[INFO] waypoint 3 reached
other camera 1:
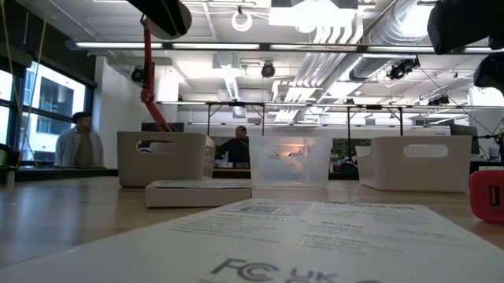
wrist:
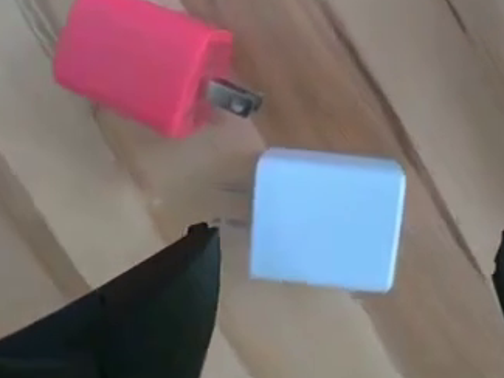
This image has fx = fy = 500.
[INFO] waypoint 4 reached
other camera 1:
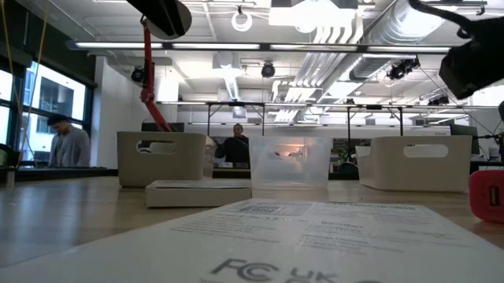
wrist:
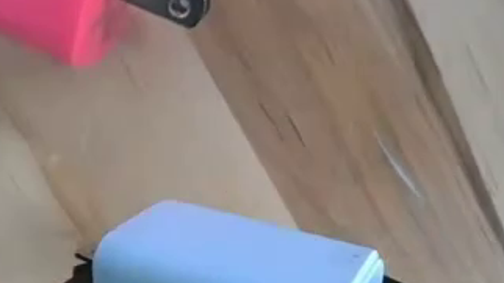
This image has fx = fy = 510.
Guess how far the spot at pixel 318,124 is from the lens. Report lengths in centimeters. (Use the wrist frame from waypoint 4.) ~12.3cm.
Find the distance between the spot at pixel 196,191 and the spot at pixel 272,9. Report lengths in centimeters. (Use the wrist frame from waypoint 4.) ~4.7cm.
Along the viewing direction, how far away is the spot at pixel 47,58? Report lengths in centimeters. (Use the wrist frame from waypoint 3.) ~17.9cm.
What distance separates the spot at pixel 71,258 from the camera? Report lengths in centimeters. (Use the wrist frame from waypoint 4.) ~13.4cm.
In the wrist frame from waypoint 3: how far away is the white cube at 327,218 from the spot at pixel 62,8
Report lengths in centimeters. ~11.4cm.
